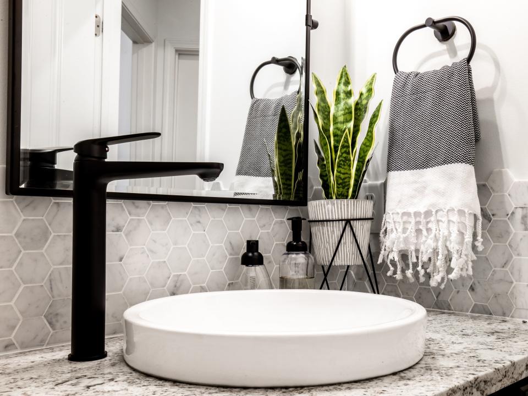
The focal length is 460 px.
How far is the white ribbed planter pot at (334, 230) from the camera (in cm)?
108.9
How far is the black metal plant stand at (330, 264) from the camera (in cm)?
108.0
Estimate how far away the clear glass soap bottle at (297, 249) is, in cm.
106.6
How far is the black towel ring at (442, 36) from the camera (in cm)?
110.8
